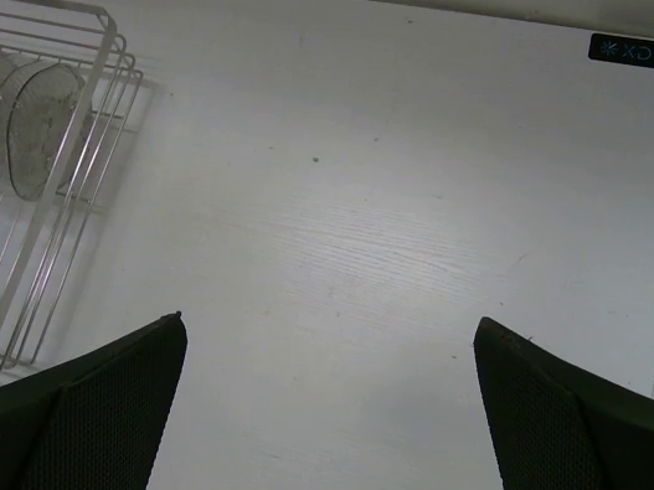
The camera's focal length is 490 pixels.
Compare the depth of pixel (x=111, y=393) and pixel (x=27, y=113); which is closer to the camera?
pixel (x=111, y=393)
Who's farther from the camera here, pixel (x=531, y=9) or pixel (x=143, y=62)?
pixel (x=143, y=62)
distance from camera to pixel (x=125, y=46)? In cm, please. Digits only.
62.5
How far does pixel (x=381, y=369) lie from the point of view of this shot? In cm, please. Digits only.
49.4
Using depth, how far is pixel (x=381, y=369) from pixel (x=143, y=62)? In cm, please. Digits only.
48.8
